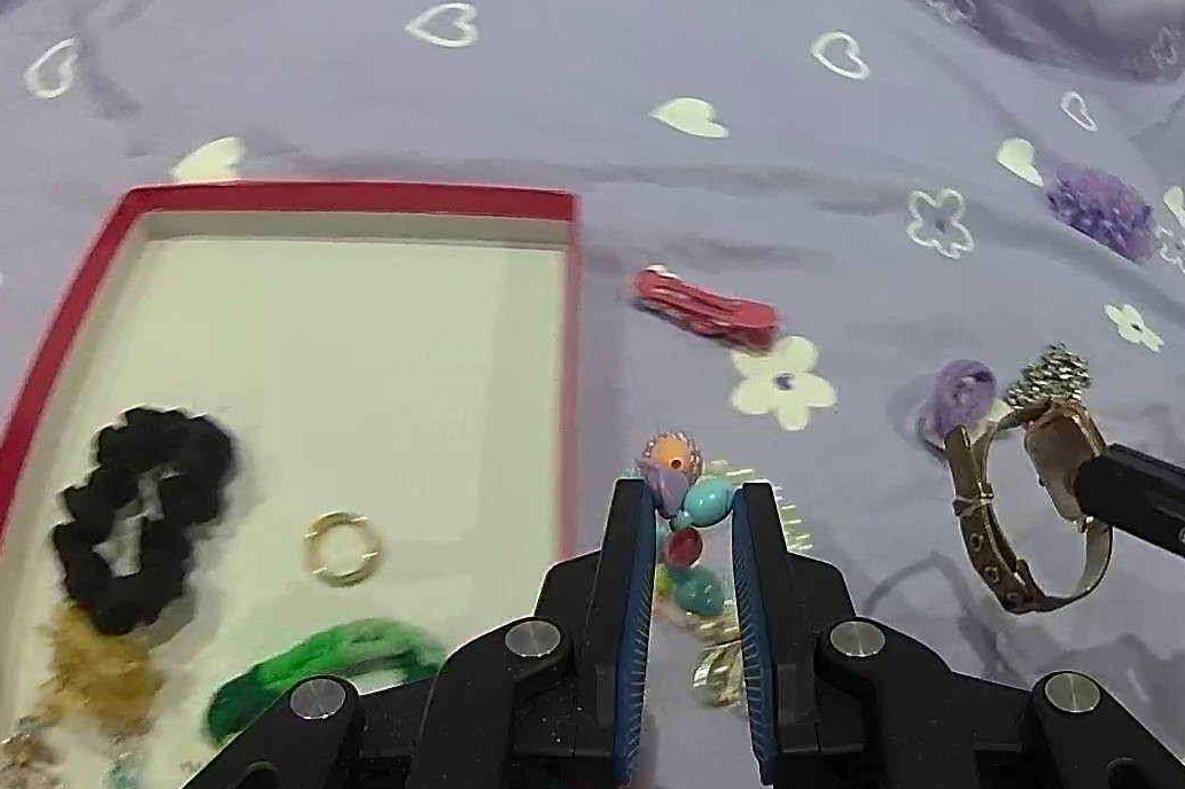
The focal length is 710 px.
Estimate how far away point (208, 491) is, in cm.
18.7
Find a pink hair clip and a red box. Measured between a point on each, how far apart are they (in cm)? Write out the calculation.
Pink hair clip: pixel (707, 304), depth: about 28.4 cm
Red box: pixel (567, 304), depth: about 25.4 cm
Difference in the image plane: about 5.1 cm
Depth difference = 28.4 - 25.4 = 3.0 cm
Straight-line distance = sqrt(difference in the image plane^2 + depth difference^2) = sqrt(5.1^2 + 3.0^2) = 5.9 cm
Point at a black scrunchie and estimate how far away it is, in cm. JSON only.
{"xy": [145, 509], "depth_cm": 17.2}
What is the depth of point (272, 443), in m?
0.214
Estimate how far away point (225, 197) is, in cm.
25.4
